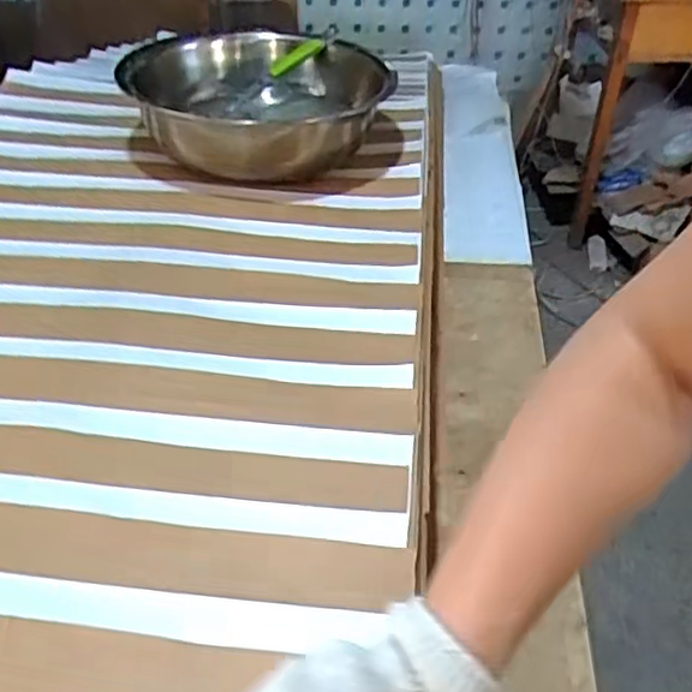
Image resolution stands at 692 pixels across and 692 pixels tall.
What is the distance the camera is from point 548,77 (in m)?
2.641

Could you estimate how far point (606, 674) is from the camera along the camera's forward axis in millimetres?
1337

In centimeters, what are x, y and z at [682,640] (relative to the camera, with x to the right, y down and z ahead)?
(62.8, 55.0, 137.8)

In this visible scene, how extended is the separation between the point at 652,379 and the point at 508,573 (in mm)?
112

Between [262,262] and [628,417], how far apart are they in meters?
0.553

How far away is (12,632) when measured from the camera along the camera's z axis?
476mm

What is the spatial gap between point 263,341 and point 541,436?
43.2 cm

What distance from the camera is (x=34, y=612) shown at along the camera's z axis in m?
0.488

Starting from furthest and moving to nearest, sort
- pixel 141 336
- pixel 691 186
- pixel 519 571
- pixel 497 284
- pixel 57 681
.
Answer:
pixel 691 186
pixel 497 284
pixel 141 336
pixel 57 681
pixel 519 571

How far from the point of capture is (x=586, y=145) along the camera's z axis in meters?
2.383

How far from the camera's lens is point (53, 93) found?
126.1 cm

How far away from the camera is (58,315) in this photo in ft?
2.518

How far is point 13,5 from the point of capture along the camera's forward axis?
2.270 metres

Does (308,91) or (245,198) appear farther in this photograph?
(308,91)

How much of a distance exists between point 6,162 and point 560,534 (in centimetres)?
98.2

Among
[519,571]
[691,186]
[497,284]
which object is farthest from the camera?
[691,186]

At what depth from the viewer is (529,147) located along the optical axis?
2.478 meters

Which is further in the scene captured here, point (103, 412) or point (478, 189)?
point (478, 189)

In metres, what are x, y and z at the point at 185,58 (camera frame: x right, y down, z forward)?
(-0.240, -0.430, 1.105)

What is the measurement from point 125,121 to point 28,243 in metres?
0.364

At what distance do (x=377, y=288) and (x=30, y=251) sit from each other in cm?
40.5

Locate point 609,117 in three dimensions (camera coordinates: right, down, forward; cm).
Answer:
(84.3, -73.1, 236.1)

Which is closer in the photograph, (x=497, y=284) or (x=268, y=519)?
(x=268, y=519)
